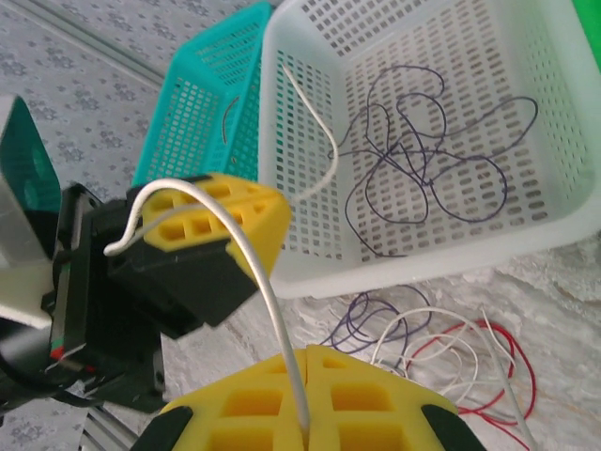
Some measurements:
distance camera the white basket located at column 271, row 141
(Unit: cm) 37.8 centimetres
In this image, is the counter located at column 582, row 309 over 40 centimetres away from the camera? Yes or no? No
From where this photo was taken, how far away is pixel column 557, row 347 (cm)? 25.8 centimetres
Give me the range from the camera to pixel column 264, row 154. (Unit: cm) 37.1 centimetres
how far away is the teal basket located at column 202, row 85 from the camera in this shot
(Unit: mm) 647 millimetres
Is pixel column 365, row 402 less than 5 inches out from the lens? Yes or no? Yes
